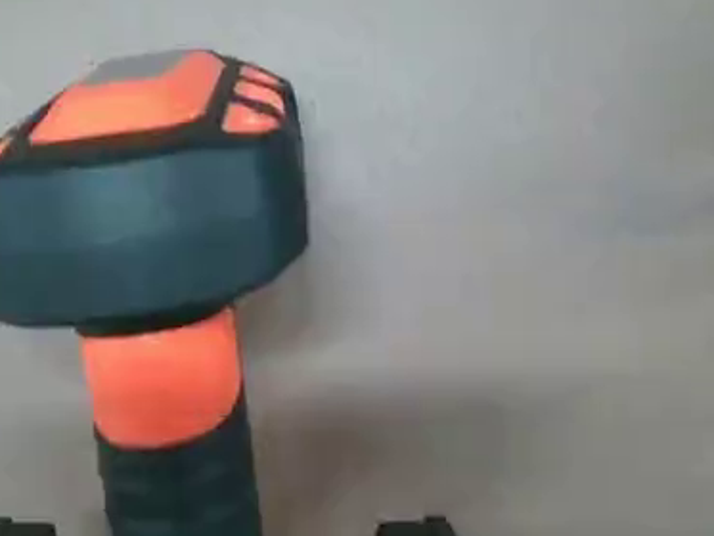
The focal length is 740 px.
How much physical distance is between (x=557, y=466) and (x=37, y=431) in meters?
0.152

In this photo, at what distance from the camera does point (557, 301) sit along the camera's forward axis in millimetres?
221

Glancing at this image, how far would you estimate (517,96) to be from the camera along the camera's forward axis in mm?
220

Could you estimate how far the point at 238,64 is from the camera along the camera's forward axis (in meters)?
0.187

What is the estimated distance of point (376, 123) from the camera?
0.708 ft

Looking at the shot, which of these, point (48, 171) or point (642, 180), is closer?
point (48, 171)

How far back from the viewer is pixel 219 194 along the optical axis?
12.6 centimetres

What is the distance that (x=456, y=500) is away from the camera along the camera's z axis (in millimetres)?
218

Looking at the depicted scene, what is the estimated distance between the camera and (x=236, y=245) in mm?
128

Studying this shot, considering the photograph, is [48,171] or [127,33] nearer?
[48,171]

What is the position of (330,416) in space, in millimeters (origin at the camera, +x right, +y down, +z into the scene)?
(-8, 43, 214)

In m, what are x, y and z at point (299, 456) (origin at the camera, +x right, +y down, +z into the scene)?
(-0.017, 0.055, 0.213)

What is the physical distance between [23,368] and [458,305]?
0.418ft

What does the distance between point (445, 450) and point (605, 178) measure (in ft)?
0.298

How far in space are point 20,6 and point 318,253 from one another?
0.365 ft

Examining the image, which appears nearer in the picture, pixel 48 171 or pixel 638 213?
pixel 48 171

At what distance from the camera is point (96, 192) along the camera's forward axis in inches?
4.74

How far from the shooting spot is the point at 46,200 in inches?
4.73

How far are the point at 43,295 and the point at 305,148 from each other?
0.106 m

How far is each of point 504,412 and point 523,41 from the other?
0.106 m

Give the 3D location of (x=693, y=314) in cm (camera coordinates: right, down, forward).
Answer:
(9.6, 1.4, 22.5)
